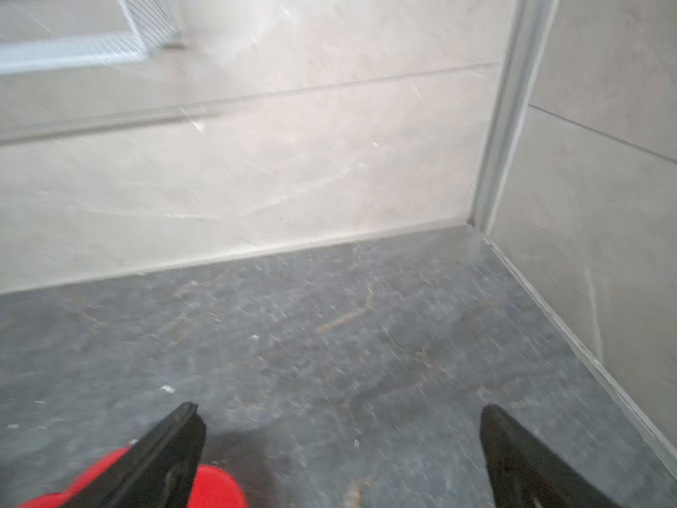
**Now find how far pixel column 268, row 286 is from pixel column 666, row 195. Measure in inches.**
18.7 inches

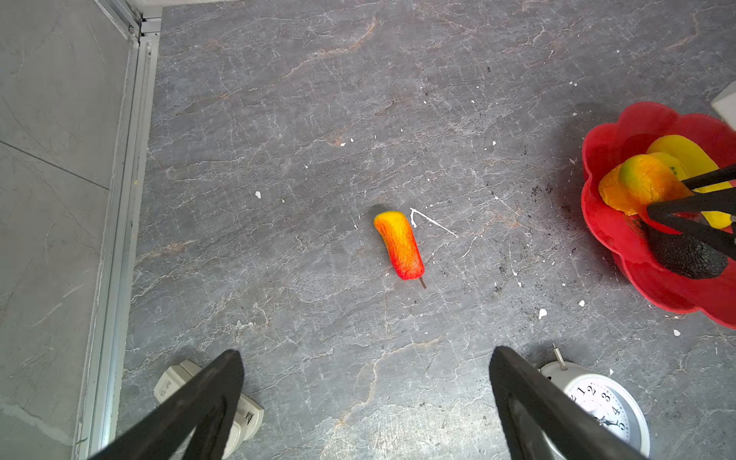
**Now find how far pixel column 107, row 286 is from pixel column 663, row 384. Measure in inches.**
26.3 inches

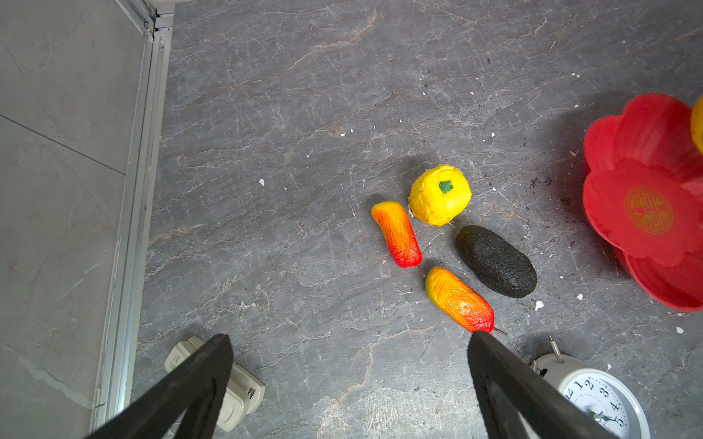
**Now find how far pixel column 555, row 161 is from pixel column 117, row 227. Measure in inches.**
24.4 inches

